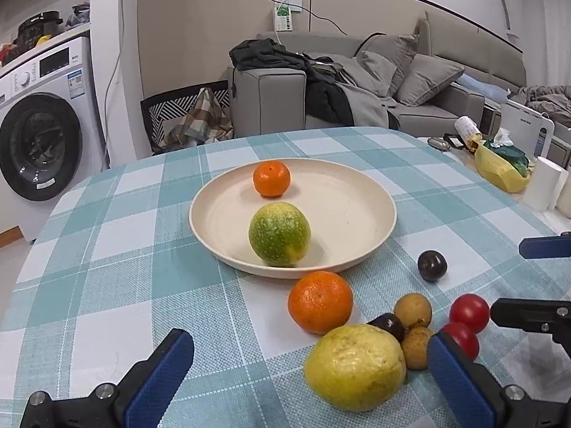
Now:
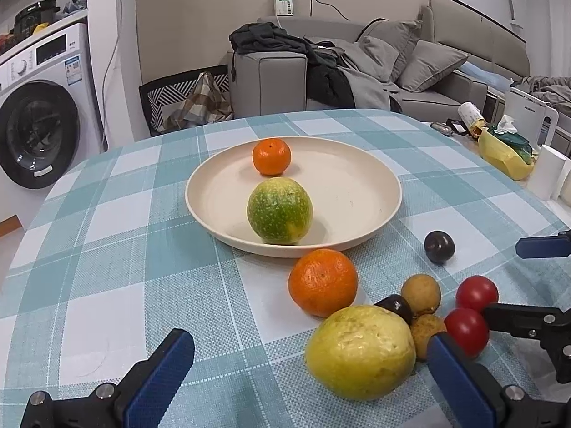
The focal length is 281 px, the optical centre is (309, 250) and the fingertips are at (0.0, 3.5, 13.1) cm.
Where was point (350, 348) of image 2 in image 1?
[344, 363]
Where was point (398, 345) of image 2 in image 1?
[388, 360]
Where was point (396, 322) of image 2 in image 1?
[387, 339]
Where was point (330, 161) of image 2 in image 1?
[328, 183]
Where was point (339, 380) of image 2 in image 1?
[334, 393]
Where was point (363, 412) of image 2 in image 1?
[358, 422]
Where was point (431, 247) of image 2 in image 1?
[423, 266]
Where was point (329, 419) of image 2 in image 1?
out of view
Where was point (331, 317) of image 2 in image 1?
[328, 335]
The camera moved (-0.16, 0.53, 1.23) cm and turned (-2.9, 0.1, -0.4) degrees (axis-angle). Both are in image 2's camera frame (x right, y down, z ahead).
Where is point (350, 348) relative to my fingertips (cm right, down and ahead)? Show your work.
Same point in image 1: (344, 363)
Lens distortion: small
With the camera's turn undone = (344, 363) rotated by (2.9, -0.1, 0.4) degrees = (342, 347)
Disparity in x = 342 - 350 = -8 px, too small to triangulate
Estimated depth ~ 11.2 cm
Right of the camera ~ 1.7 cm
Down from the camera ~ 4.1 cm
From the fingertips = (right, down, depth) - fingertips = (1.7, 4.1, 11.2) - (0.0, 3.5, 13.1) = (1.7, 0.6, -1.9) cm
Between the fingers? yes
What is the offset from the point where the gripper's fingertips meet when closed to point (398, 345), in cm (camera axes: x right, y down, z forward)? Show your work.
Same point in image 1: (388, 360)
Lens distortion: large, but it mostly cancels out here
With the camera's turn undone = (388, 360) rotated by (2.9, -0.1, 0.4) degrees = (385, 344)
Disparity in x = 385 - 398 = -13 px
Pixels from centre = 385 - 309 = 76 px
Depth = (focal length * move right - pixels from centre * move ahead) / disparity = (281 * (-0.16) - 76 * 1.23) / (-13) = (-44.96 - 93.48) / (-13) = -138.44 / (-13) = 10.6 cm
Right of the camera ~ 3.7 cm
Down from the camera ~ 3.9 cm
From the fingertips = (right, down, depth) - fingertips = (3.7, 3.9, 10.6) - (0.0, 3.5, 13.1) = (3.7, 0.4, -2.5) cm
Between the fingers? maybe
